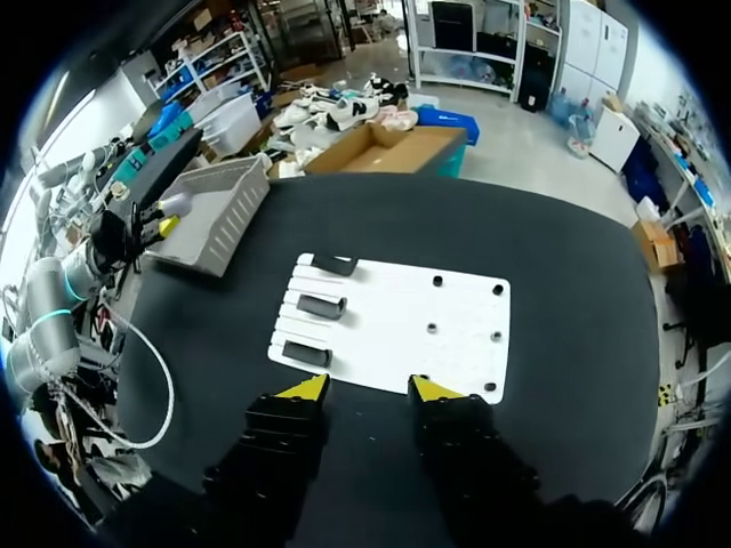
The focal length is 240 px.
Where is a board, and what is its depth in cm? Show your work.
Location: (400, 331)
Edges: (383, 390), (399, 264)
Size in the image = √((399 − 383)² + (390 − 264)²) = 127 px
Real size ≈ 16.0 cm
Distance = focal length × real size ÷ size in the image = 240 × 16.0 ÷ 127 = 30.2 cm
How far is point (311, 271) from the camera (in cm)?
33.3
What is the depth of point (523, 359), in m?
0.247
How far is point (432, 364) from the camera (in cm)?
25.9
